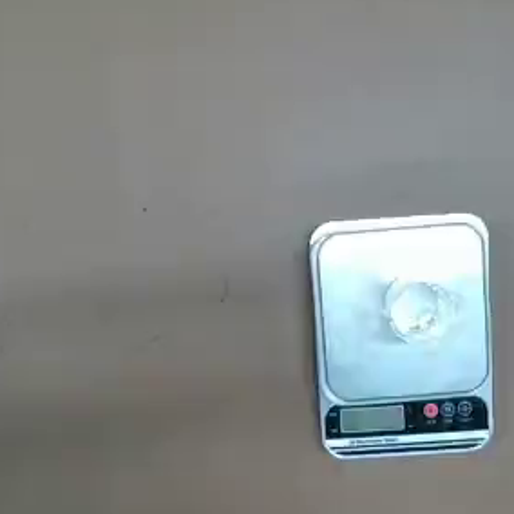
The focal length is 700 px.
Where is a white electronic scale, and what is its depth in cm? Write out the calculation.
Position in the image: (399, 409)
Edges: (397, 219), (410, 455)
Size in the image = √((410 − 397)² + (455 − 219)²) = 236 px
Physical size ≈ 20.2 cm
Depth = focal length × physical size ÷ size in the image = 700 × 20.2 ÷ 236 = 59.9 cm
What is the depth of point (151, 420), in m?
0.62
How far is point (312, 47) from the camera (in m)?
0.57
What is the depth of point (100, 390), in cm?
61.4
